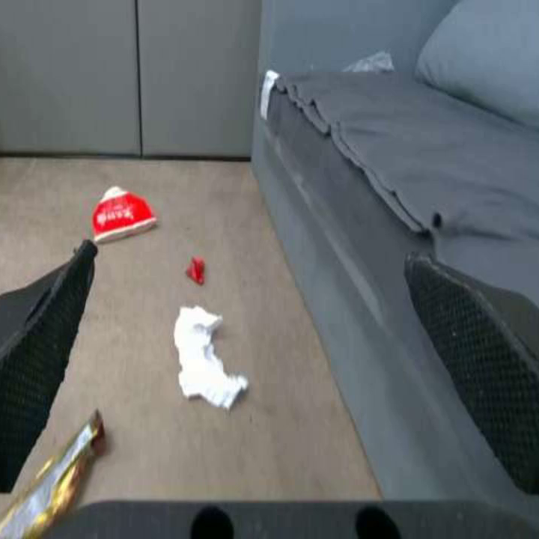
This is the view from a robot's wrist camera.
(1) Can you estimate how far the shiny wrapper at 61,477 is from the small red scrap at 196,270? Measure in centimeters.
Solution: ~43.7 centimeters.
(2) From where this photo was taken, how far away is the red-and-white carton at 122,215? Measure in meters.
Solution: ~0.932 meters.
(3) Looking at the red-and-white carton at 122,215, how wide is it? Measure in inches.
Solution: ~5.6 inches.
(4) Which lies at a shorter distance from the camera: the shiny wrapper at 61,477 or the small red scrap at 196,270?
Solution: The shiny wrapper.
